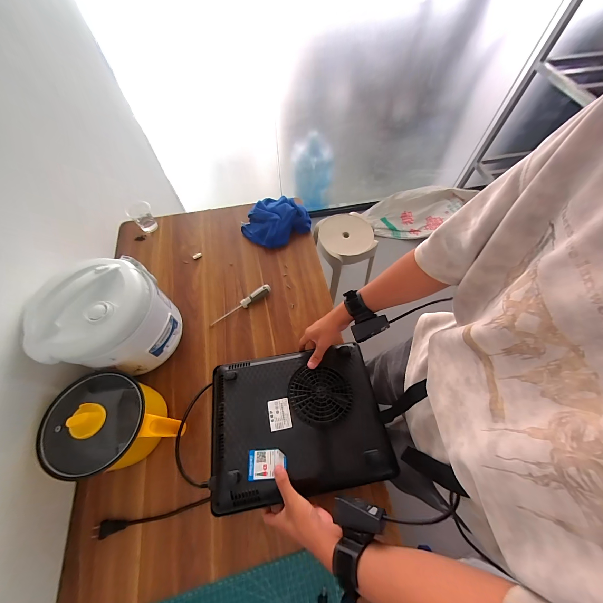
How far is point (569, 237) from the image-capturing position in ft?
0.675

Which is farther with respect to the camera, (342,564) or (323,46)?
(323,46)

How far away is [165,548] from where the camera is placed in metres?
0.478

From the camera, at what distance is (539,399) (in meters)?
0.235

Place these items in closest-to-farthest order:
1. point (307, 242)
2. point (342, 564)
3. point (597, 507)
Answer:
point (597, 507), point (342, 564), point (307, 242)

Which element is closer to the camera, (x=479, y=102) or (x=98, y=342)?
(x=98, y=342)

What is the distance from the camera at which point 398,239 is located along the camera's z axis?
5.789ft

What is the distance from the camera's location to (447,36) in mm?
1196

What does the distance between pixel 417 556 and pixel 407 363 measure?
34.6cm

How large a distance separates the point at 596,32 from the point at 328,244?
1657 millimetres

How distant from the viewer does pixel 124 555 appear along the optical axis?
467mm

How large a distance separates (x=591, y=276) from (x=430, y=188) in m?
1.845

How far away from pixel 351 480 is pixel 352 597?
153 mm

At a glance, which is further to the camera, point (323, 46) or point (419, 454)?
point (323, 46)

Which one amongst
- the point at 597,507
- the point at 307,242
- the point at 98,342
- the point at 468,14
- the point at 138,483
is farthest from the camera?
the point at 468,14

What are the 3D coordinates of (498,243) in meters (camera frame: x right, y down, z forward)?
(0.218, -0.064, 0.287)

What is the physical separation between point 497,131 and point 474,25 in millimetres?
597

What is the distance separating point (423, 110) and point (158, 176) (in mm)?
1457

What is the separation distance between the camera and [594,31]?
1238 mm

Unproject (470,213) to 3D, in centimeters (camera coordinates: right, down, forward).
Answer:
(21.2, -11.1, 32.6)

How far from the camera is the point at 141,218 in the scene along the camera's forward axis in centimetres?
82.5

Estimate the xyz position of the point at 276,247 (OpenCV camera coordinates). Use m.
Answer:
(-0.077, -0.168, 0.810)

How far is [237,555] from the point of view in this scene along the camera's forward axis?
468 mm
